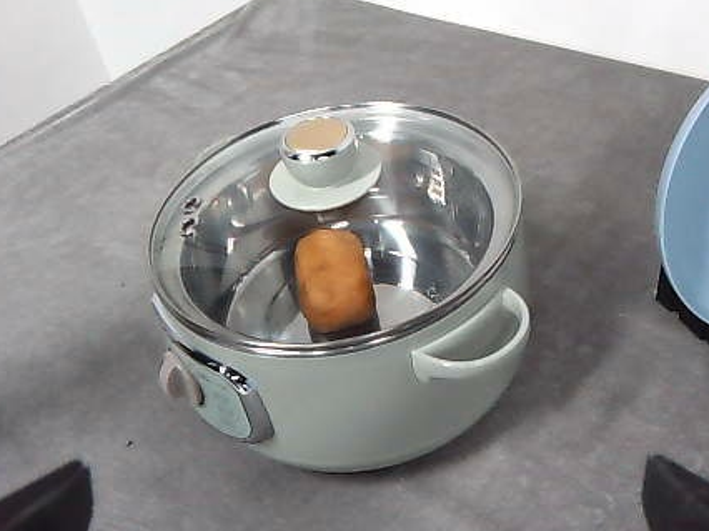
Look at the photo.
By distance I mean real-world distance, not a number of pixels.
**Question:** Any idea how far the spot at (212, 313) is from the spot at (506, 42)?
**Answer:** Around 54.6 cm.

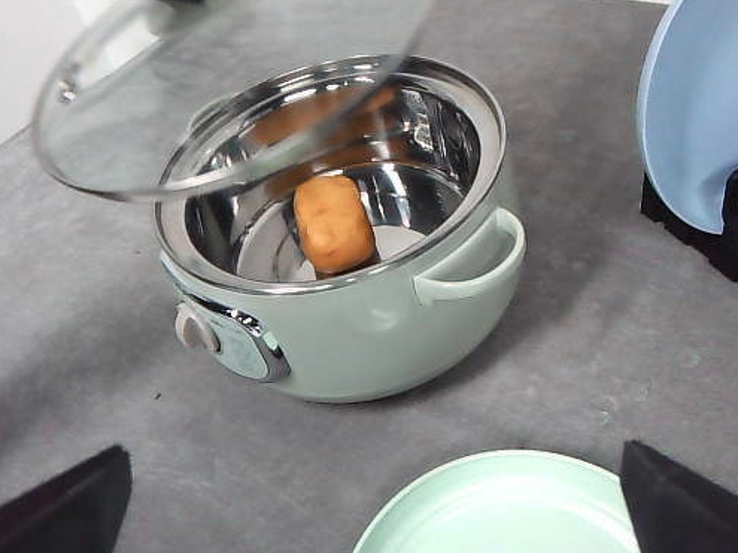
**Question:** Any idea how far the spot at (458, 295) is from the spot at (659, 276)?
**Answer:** Around 20.1 cm.

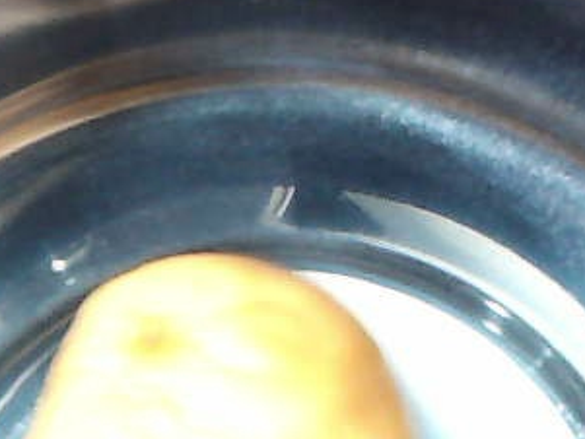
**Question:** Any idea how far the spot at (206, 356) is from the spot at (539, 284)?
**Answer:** Around 6.4 cm.

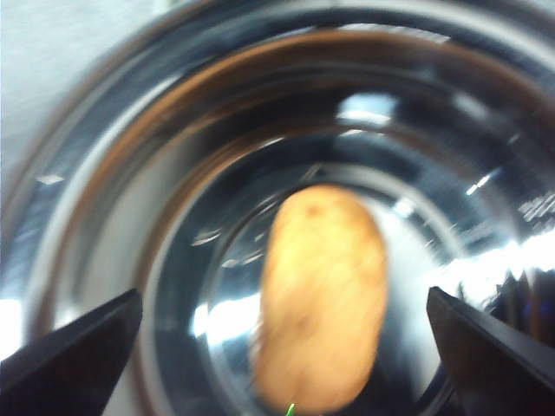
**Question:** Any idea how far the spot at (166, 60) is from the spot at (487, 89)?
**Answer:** Around 11.5 cm.

